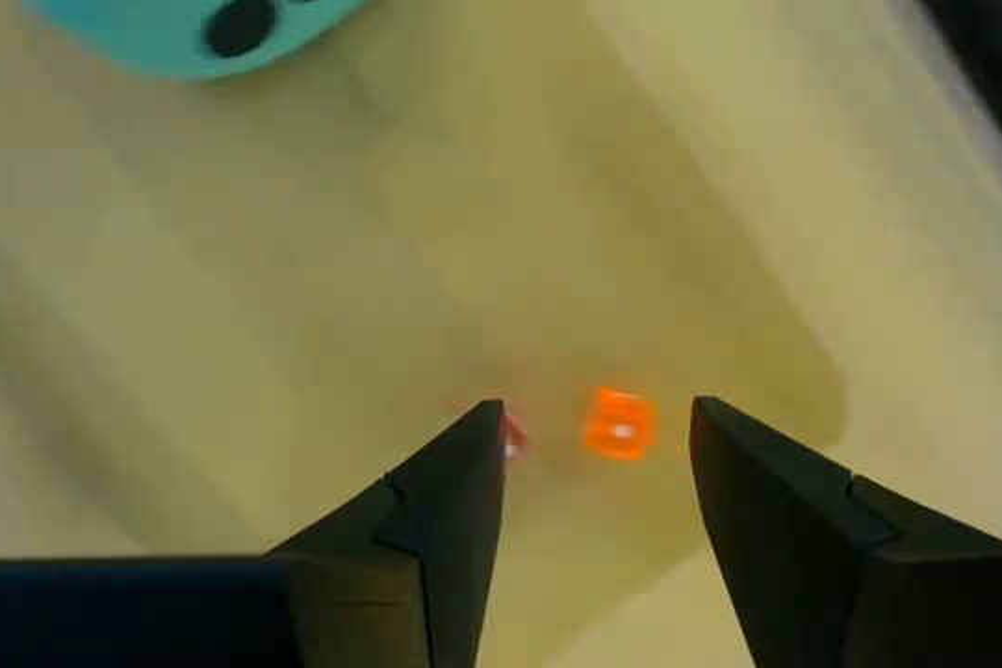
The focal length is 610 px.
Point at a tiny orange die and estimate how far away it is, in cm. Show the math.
Location: (613, 425)
Edge pixels: (585, 416), (655, 434)
Size in pixels = √((655 − 585)² + (434 − 416)²) = 72 px
Physical size ≈ 1.9 cm
Depth = focal length × physical size / size in pixels = 610 × 1.9 / 72 = 16.1 cm
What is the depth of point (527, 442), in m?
0.157
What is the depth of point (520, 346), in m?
0.155
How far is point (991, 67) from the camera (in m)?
0.158
